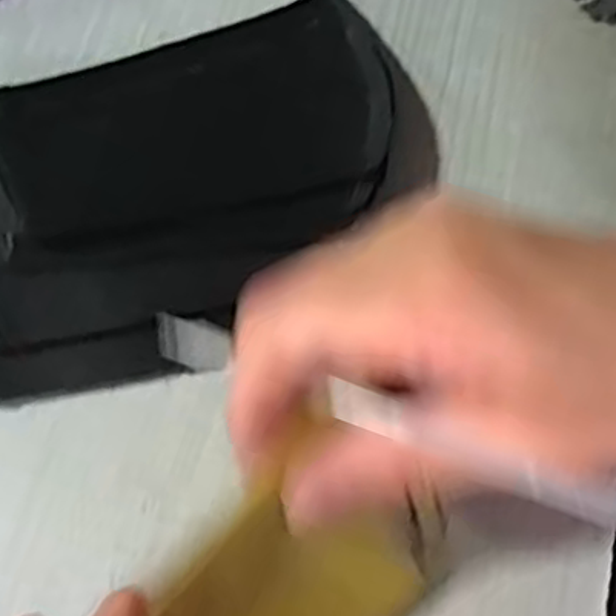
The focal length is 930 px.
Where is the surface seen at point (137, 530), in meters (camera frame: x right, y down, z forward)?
(-0.052, 0.067, 0.280)

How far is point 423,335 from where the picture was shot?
0.21m

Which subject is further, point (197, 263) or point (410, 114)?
point (410, 114)

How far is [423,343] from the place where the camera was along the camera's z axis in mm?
210

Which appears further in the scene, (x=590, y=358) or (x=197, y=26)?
(x=197, y=26)

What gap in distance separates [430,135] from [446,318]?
14.8cm

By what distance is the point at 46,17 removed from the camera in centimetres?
36.0

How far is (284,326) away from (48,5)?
0.21m

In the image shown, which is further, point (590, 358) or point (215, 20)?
point (215, 20)

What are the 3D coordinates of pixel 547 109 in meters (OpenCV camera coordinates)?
(0.088, -0.073, 0.349)

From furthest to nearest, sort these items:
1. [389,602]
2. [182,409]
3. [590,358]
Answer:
[182,409] → [389,602] → [590,358]

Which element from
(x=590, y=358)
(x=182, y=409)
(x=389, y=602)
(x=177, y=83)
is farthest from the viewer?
(x=177, y=83)

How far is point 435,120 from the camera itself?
1.133ft

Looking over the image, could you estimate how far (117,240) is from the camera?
306mm

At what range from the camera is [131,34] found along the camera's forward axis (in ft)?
1.17

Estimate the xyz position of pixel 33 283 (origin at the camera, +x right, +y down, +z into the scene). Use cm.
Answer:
(-9.1, -0.8, 30.2)

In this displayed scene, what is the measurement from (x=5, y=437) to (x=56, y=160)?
0.10 m

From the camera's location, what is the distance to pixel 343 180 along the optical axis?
312 millimetres

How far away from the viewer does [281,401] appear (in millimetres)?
227

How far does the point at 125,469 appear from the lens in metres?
0.29

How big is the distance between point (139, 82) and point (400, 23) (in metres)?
0.10

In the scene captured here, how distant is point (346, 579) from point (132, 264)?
0.12m

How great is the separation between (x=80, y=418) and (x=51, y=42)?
15.3 cm
